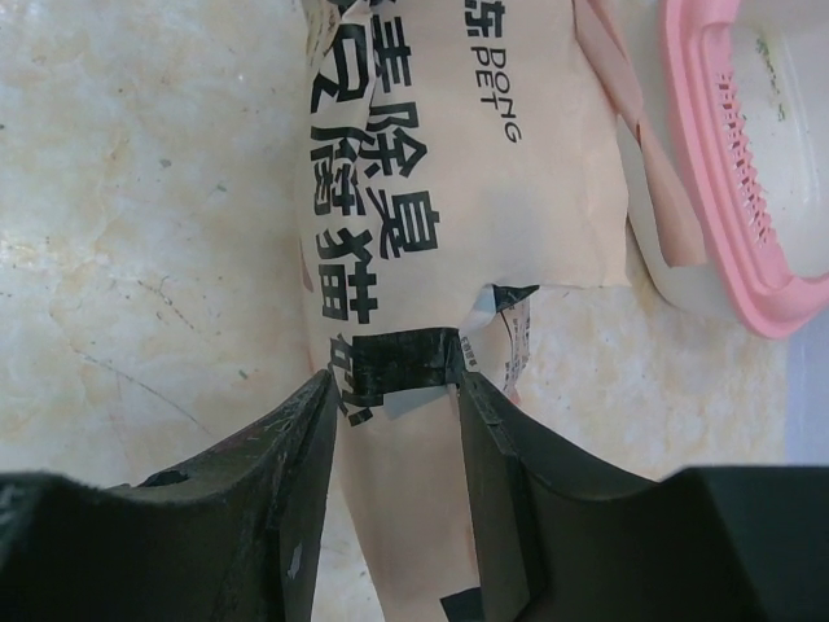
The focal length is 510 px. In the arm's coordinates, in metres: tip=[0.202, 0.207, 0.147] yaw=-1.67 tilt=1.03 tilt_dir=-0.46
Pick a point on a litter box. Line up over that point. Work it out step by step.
Litter box: at (732, 83)
Going straight down, the gripper lands at: (399, 383)
Offset right in the image ≈ 0.279 m
Offset up in the image ≈ 0.190 m
Image right, in the arm's axes = (cos(yaw), sin(yaw)) = (cos(-1.67), sin(-1.67)) = (-0.099, -0.995)
Image up, in the arm's axes = (-sin(yaw), cos(yaw)) = (0.995, -0.099)
Move = offset right · image right + offset up · image up = 0.279 · (-0.099, -0.995) + 0.190 · (0.995, -0.099) = (0.161, -0.296) m
Goal = tip + move = (0.202, 0.207) + (0.161, -0.296) = (0.363, -0.089) m
Length of the move = √(0.161² + (-0.296)²) = 0.337 m
Lined up already (within 0.02 m)? 0.337 ≥ 0.02, so no
